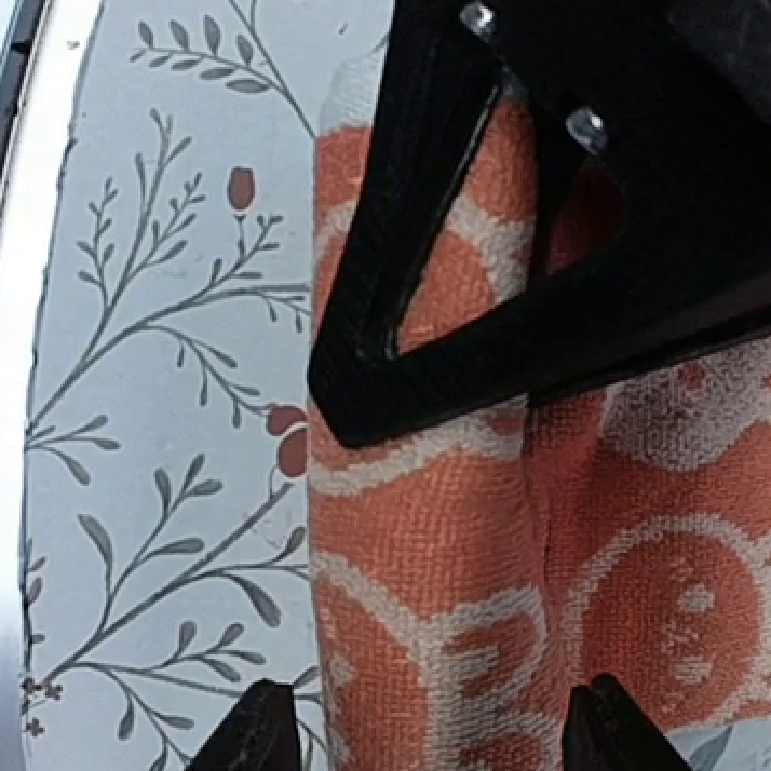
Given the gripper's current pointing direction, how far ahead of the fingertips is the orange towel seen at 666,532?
1.6 in
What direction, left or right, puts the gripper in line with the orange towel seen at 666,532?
Right
